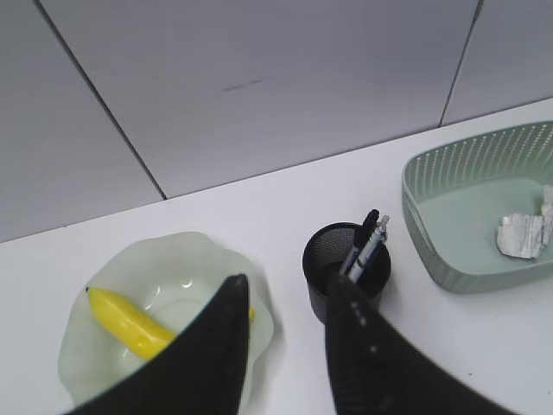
[INFO] point [529, 315] depth: 453 mm
[INFO] point [296, 239] distance from viewpoint: 532 mm
[INFO] camera range to point [379, 285]: 396 mm
[INFO] point [94, 291] camera range: 471 mm
[INFO] point [384, 307] camera distance: 476 mm
